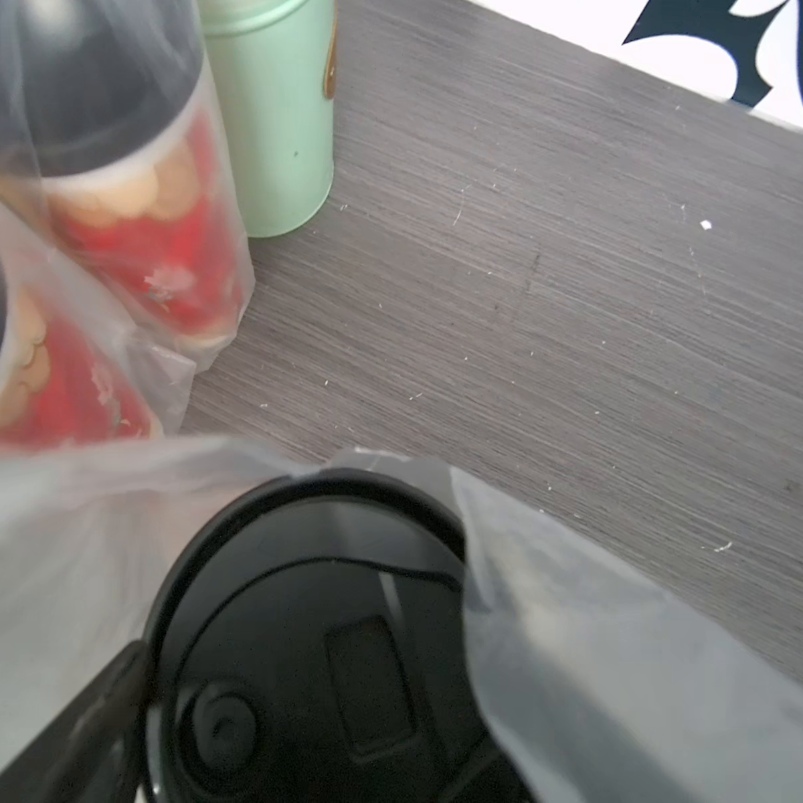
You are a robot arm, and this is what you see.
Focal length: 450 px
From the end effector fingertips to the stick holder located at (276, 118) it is nine inches.
